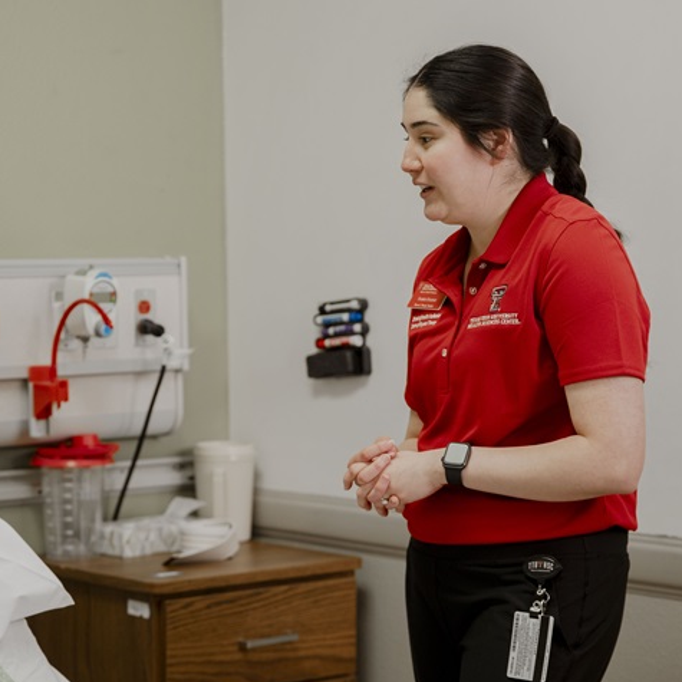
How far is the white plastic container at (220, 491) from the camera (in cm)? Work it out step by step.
Endpoints: (236, 442), (236, 540)
Physical span ≈ 22.9 cm
Span in pixels = 540 - 442 = 98 px
Focal length ≈ 1350 px
Distance from the camera = focal length * physical span / span in pixels = 1350 * 22.9 / 98 = 315.5 cm
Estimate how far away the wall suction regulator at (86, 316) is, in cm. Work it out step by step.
Endpoints: (89, 266), (89, 340)
Physical span ≈ 15.8 cm
Span in pixels = 340 - 266 = 74 px
Distance from the camera = focal length * physical span / span in pixels = 1350 * 15.8 / 74 = 288.2 cm
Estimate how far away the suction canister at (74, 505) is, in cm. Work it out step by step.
Endpoints: (76, 435), (76, 559)
Physical span ≈ 27.6 cm
Span in pixels = 559 - 435 = 124 px
Distance from the camera = focal length * physical span / span in pixels = 1350 * 27.6 / 124 = 300.5 cm
